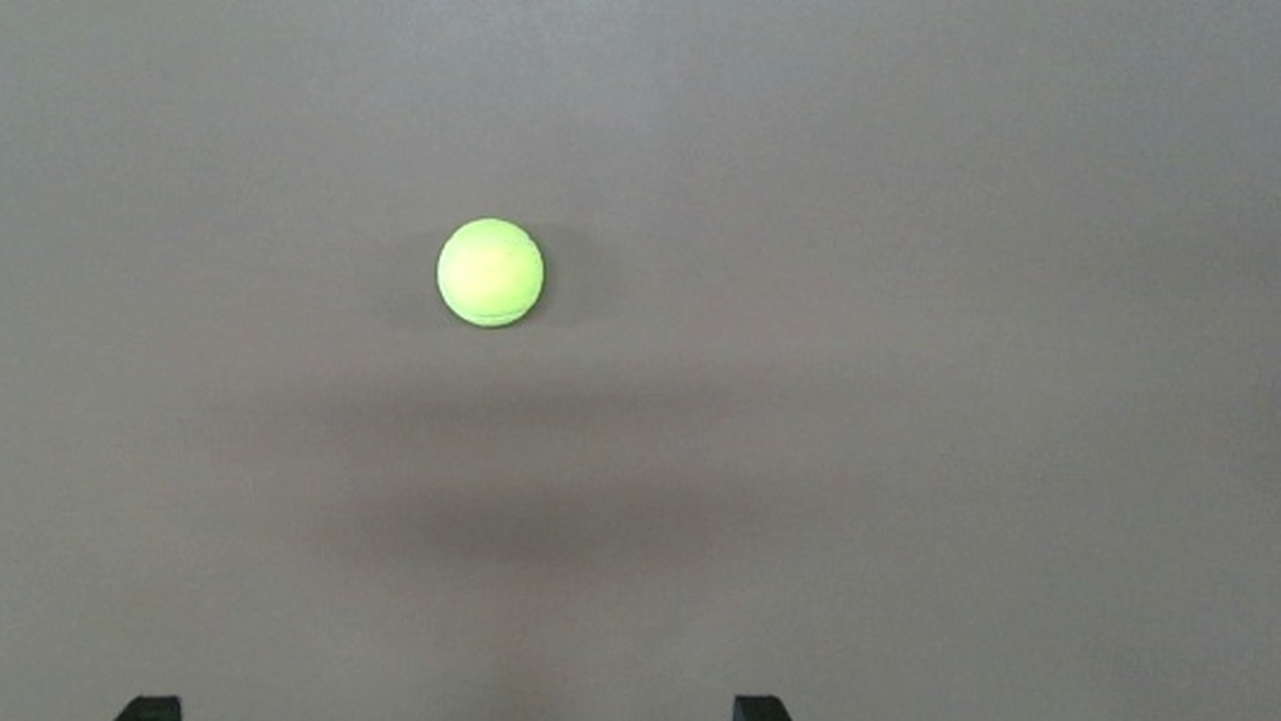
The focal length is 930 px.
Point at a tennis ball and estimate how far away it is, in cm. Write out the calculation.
Location: (489, 265)
Opposite edges: (490, 219), (490, 325)
Size in the image = 325 − 219 = 106 px
Physical size ≈ 6.5 cm
Distance from the camera = focal length × physical size / size in the image = 930 × 6.5 / 106 = 57.0 cm
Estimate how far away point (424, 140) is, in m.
0.59
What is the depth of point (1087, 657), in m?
0.65
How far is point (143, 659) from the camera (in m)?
0.69
